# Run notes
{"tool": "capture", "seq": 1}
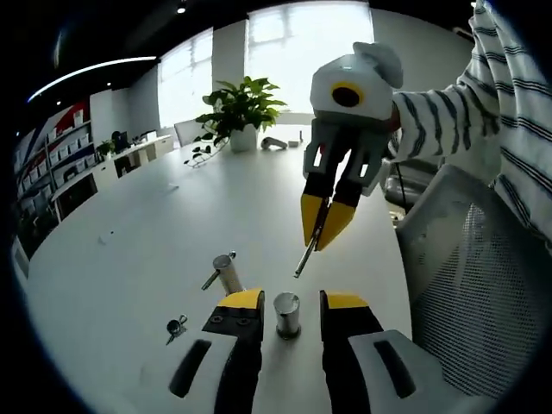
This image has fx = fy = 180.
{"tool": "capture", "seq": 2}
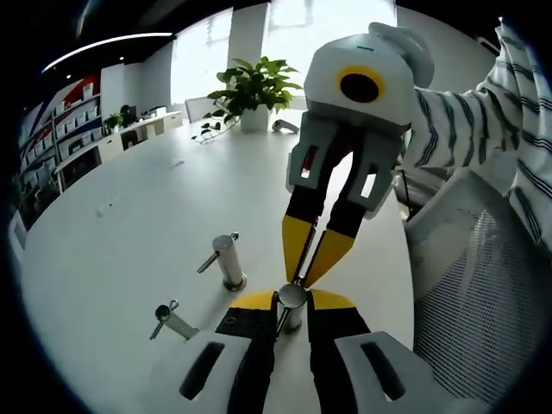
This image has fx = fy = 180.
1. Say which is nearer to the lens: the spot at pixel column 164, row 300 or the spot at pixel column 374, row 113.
the spot at pixel column 374, row 113
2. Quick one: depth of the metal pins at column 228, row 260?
14.9 cm
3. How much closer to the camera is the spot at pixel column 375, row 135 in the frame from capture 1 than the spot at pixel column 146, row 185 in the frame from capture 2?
19.4 cm
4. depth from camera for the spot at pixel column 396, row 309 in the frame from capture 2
16.2 cm
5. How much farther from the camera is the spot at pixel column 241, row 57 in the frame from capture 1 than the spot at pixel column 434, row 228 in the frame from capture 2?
165.8 cm
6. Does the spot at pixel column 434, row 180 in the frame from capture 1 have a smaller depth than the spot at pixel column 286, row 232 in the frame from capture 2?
no
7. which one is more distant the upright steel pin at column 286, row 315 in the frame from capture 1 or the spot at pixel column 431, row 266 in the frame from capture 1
the spot at pixel column 431, row 266 in the frame from capture 1
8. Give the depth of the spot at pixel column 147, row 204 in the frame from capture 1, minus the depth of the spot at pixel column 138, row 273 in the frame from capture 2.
22.3 cm
